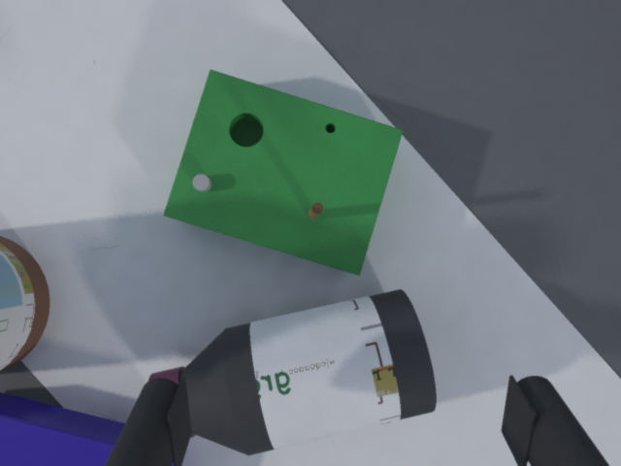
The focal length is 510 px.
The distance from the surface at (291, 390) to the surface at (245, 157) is 4 inches.
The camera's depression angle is 87°.
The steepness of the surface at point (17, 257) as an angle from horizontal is 89°.
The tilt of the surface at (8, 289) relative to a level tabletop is 90°.
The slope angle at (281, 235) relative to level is 0°.
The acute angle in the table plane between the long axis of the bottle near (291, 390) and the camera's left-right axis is 12°.
